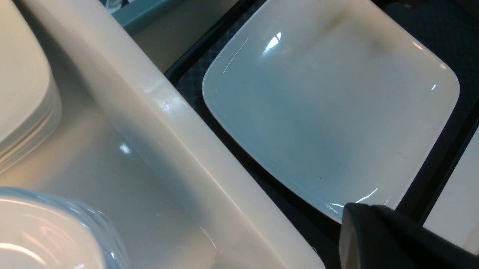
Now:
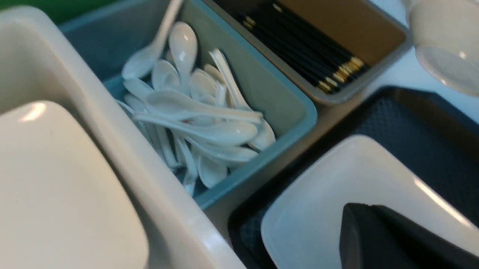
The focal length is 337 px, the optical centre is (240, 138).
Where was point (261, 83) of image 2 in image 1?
out of view
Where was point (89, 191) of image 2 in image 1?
out of view
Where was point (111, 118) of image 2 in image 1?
out of view
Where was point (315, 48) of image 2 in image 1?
out of view
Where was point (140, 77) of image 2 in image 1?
out of view
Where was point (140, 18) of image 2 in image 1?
out of view
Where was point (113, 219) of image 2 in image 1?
[6, 47]
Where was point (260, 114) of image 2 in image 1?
out of view
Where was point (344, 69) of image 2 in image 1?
out of view
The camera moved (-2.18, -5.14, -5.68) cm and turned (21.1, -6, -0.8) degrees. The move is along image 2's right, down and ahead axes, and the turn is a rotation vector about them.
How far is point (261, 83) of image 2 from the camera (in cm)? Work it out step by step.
Same point in image 1: out of view, so can't triangulate
Depth by eye ≈ 47.5 cm
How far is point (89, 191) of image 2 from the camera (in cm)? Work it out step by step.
Same point in image 1: out of view, so can't triangulate
Depth by eye ≈ 34.8 cm
